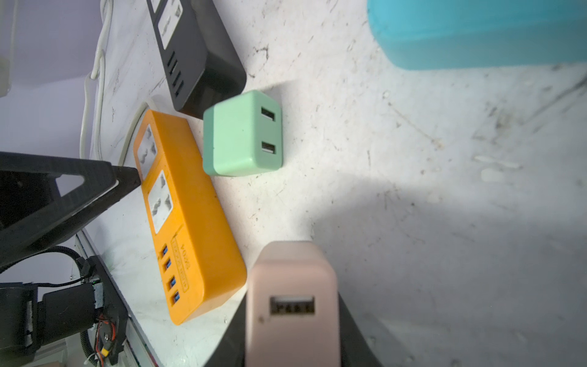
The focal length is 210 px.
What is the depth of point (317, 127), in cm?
11.3
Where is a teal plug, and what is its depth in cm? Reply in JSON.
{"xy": [243, 142], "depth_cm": 10.9}
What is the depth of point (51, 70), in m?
0.46
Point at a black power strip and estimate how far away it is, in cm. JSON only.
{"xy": [204, 70], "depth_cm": 12.9}
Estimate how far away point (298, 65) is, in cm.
12.2
